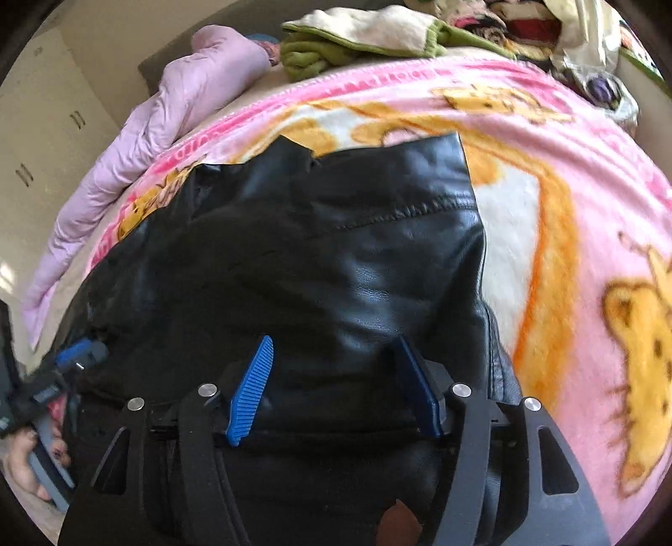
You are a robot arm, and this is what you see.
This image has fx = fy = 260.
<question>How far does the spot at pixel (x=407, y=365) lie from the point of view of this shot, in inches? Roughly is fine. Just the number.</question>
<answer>4</answer>
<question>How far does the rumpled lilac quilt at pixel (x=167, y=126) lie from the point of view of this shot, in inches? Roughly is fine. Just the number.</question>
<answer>23</answer>
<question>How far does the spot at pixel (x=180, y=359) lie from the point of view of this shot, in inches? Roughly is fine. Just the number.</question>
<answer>5</answer>
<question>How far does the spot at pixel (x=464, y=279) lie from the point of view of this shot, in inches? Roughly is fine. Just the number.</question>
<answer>4</answer>
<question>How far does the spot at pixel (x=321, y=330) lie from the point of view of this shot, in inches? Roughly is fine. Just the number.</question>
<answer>5</answer>
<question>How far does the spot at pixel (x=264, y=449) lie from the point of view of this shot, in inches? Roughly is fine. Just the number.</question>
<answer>4</answer>
